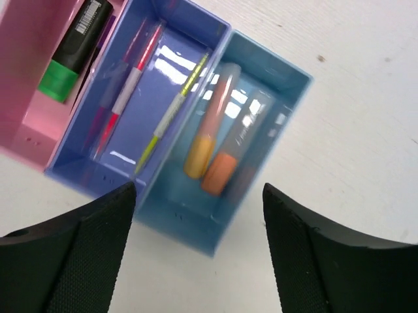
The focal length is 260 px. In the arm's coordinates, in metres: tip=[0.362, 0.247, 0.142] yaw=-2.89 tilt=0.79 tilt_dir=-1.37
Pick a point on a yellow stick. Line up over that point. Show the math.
Yellow stick: at (171, 110)
Going straight down, the gripper lands at: (197, 166)
Gap right in the image: about -0.025 m
Gap up in the image: about 0.056 m
Image right, in the arm's axes = (cos(yaw), sin(yaw)) = (cos(-2.89), sin(-2.89)) = (-0.969, -0.249)
Image up, in the arm's axes = (-sin(yaw), cos(yaw)) = (0.249, -0.969)
Move = gap right * image right + gap up * image up = -0.025 * (-0.969, -0.249) + 0.056 * (0.249, -0.969) = (0.038, -0.048) m
Goal = tip + move = (0.362, 0.247) + (0.038, -0.048) = (0.400, 0.199) m
Distance to move = sqrt(0.038^2 + (-0.048)^2) = 0.061 m
Already lined up (within 0.02 m)? 0.061 >= 0.02, so no
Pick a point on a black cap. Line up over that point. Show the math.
Black cap: at (75, 52)
Going straight down, the gripper lands at: (197, 166)
Gap right in the image: about -0.113 m
Gap up in the image: about 0.107 m
Image right, in the arm's axes = (cos(yaw), sin(yaw)) = (cos(-2.89), sin(-2.89)) = (-0.969, -0.249)
Image up, in the arm's axes = (-sin(yaw), cos(yaw)) = (0.249, -0.969)
Move = gap right * image right + gap up * image up = -0.113 * (-0.969, -0.249) + 0.107 * (0.249, -0.969) = (0.136, -0.076) m
Goal = tip + move = (0.362, 0.247) + (0.136, -0.076) = (0.498, 0.171) m
Distance to move = sqrt(0.136^2 + (-0.076)^2) = 0.156 m
Already lined up (within 0.02 m)? 0.156 >= 0.02, so no
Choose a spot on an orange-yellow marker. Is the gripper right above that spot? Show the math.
Orange-yellow marker: at (205, 137)
Going straight down, the gripper lands at: (197, 166)
Gap right in the image: about 0.008 m
Gap up in the image: about 0.030 m
Image right, in the arm's axes = (cos(yaw), sin(yaw)) = (cos(-2.89), sin(-2.89)) = (-0.969, -0.249)
Image up, in the arm's axes = (-sin(yaw), cos(yaw)) = (0.249, -0.969)
Move = gap right * image right + gap up * image up = 0.008 * (-0.969, -0.249) + 0.030 * (0.249, -0.969) = (0.000, -0.031) m
Goal = tip + move = (0.362, 0.247) + (0.000, -0.031) = (0.362, 0.216) m
Distance to move = sqrt(0.000^2 + (-0.031)^2) = 0.031 m
Lined up (within 0.02 m)? 0.031 >= 0.02, so no
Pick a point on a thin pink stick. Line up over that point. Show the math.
Thin pink stick: at (124, 98)
Going straight down, the gripper lands at: (197, 166)
Gap right in the image: about -0.072 m
Gap up in the image: about 0.067 m
Image right, in the arm's axes = (cos(yaw), sin(yaw)) = (cos(-2.89), sin(-2.89)) = (-0.969, -0.249)
Image up, in the arm's axes = (-sin(yaw), cos(yaw)) = (0.249, -0.969)
Move = gap right * image right + gap up * image up = -0.072 * (-0.969, -0.249) + 0.067 * (0.249, -0.969) = (0.086, -0.047) m
Goal = tip + move = (0.362, 0.247) + (0.086, -0.047) = (0.448, 0.200) m
Distance to move = sqrt(0.086^2 + (-0.047)^2) = 0.098 m
Already lined up (within 0.02 m)? 0.098 >= 0.02, so no
